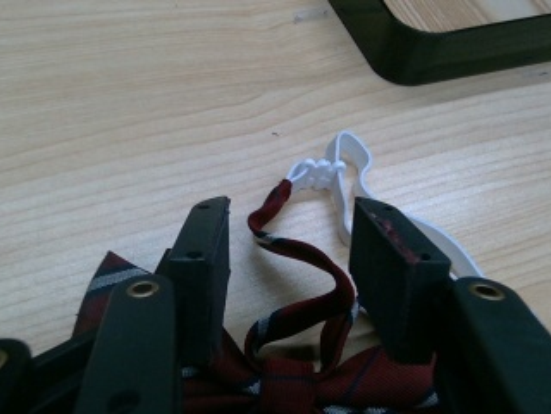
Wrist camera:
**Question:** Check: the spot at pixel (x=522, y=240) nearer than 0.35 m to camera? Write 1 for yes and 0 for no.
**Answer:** 1

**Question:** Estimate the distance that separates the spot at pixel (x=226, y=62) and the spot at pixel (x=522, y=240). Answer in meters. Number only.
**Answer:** 0.156

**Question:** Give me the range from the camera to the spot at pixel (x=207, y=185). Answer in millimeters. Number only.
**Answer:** 153

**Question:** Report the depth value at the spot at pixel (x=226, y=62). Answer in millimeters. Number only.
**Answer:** 190

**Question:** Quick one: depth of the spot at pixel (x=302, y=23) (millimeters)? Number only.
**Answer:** 212

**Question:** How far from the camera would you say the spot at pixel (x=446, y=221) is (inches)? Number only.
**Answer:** 6.1

